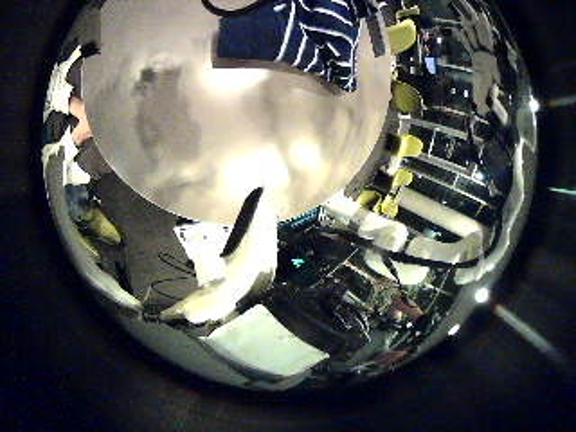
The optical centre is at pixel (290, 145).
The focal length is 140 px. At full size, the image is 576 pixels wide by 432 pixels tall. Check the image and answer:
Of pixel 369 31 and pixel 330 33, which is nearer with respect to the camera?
pixel 330 33

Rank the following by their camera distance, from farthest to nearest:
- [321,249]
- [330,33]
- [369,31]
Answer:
1. [321,249]
2. [369,31]
3. [330,33]

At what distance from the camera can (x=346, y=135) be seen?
35.4cm

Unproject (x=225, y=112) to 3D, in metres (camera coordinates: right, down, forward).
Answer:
(-0.088, -0.045, 0.173)

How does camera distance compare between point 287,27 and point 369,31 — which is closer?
point 287,27

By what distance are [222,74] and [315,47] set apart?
142 mm

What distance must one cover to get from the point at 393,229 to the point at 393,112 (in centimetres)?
317.7

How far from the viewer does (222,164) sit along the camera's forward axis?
18.8 cm

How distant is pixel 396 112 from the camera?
273.5 cm

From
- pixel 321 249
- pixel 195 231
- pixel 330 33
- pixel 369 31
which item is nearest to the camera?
pixel 330 33

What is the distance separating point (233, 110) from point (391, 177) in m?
3.539

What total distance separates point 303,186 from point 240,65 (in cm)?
26.6

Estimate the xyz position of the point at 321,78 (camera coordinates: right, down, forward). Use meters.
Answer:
(0.062, -0.135, 0.252)

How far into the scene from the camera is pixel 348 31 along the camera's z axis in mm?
144

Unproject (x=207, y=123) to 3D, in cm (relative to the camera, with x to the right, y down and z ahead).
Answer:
(-10.9, -3.0, 16.3)

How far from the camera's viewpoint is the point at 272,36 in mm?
134

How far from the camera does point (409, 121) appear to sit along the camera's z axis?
9.192ft

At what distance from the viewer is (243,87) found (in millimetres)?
177

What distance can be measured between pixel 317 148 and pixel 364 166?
7.785 ft

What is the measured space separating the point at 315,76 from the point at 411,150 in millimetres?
3324

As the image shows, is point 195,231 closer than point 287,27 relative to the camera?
No

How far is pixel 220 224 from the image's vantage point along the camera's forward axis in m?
0.207

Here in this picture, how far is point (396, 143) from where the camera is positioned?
7.791 feet
